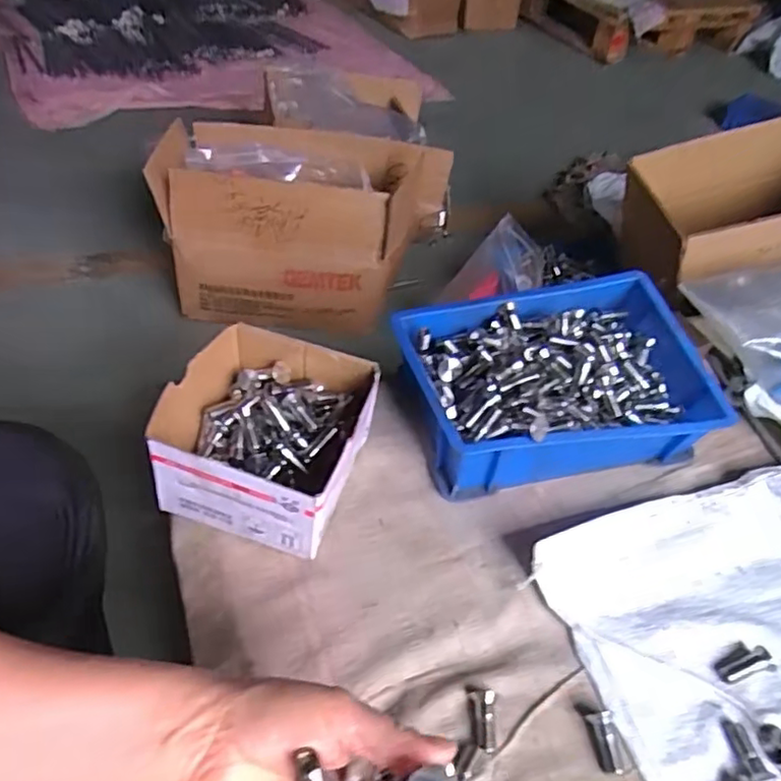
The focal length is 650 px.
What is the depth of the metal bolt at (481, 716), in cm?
41.4
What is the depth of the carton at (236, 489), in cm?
51.9
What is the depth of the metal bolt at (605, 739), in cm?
41.1
